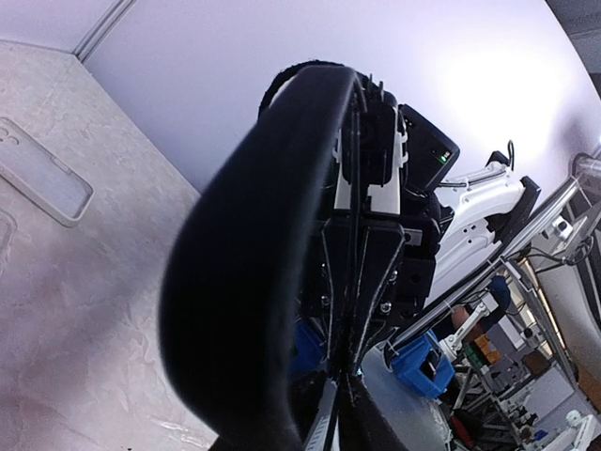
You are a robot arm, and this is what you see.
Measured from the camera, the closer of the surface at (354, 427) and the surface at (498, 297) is the surface at (354, 427).
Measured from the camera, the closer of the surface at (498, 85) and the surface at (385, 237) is the surface at (385, 237).
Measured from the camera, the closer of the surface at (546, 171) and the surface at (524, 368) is the surface at (546, 171).
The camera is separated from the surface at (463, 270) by 73.3 cm.
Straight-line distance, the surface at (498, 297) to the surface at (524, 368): 327.7 cm.
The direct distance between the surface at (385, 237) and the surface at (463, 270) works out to 67.0 cm.
